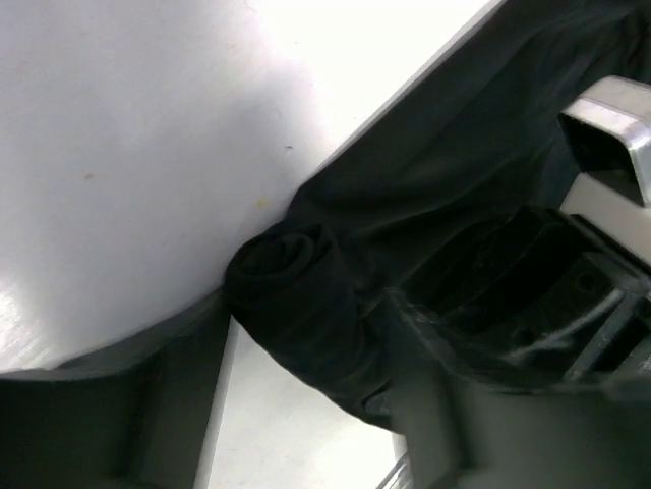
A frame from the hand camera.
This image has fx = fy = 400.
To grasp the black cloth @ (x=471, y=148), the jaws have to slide right.
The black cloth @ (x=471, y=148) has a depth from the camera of 19.7 cm.
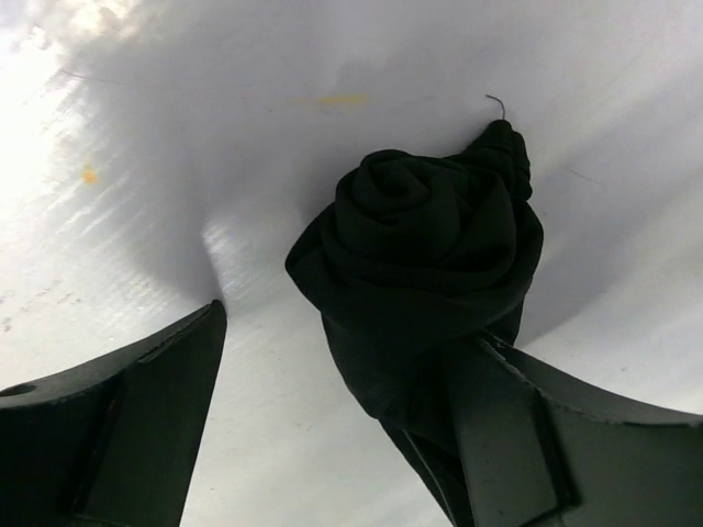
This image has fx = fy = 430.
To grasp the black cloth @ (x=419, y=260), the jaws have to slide right.
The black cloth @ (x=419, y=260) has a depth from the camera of 11.8 cm.
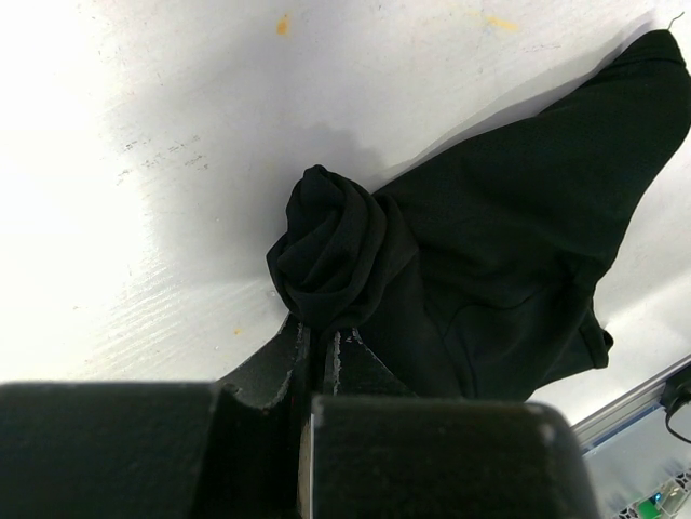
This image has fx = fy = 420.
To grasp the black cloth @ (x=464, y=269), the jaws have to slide right.
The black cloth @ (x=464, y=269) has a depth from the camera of 18.0 cm.
